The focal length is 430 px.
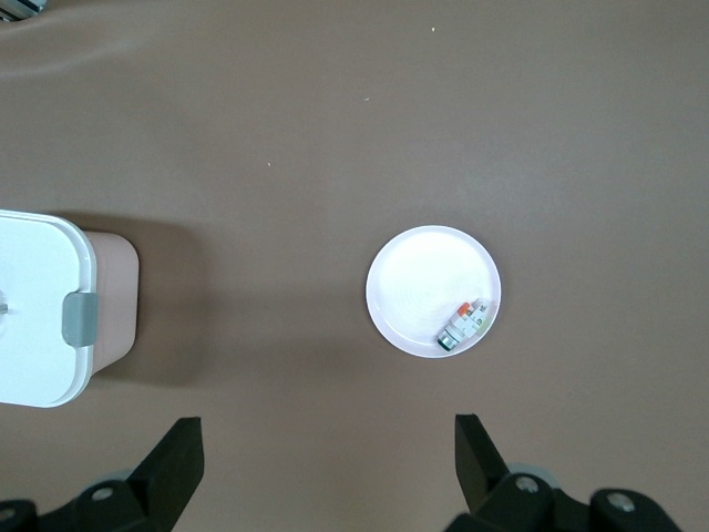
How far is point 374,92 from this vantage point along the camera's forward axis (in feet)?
1.969

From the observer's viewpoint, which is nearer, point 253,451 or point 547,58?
point 547,58

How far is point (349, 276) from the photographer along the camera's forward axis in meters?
0.623

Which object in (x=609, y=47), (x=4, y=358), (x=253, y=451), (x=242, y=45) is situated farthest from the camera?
(x=253, y=451)

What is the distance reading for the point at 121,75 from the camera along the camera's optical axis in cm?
64.2

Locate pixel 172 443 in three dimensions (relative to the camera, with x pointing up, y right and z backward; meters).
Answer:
(-0.053, -0.056, -0.128)

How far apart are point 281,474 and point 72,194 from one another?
54.6 cm

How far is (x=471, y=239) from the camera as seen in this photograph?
0.588 metres

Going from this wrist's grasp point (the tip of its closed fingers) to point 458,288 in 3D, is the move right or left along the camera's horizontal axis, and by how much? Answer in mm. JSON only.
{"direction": "right", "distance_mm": 152}

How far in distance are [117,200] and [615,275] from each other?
28.91 inches

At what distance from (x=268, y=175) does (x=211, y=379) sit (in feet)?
1.062

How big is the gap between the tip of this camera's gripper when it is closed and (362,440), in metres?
0.515

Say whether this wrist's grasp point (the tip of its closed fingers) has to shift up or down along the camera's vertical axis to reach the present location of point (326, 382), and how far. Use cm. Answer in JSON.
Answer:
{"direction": "down", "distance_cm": 11.2}

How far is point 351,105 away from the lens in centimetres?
60.5

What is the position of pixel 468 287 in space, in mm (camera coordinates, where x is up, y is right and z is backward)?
(-28, 155, -600)

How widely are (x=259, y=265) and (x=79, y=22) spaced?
460mm

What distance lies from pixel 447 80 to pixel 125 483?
60.1cm

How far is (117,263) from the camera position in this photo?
0.590 metres

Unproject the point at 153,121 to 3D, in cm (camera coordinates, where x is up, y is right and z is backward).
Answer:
(22.0, -30.7, -64.1)

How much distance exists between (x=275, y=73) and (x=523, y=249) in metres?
0.432

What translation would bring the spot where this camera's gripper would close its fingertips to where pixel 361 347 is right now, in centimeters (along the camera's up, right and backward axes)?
(-5.7, 1.7, -46.5)

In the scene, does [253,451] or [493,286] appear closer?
[493,286]

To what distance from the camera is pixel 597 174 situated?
57.3 centimetres

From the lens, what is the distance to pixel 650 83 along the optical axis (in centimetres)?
55.7

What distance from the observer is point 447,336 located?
590 mm

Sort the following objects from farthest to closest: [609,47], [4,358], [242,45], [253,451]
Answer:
[253,451] → [242,45] → [609,47] → [4,358]
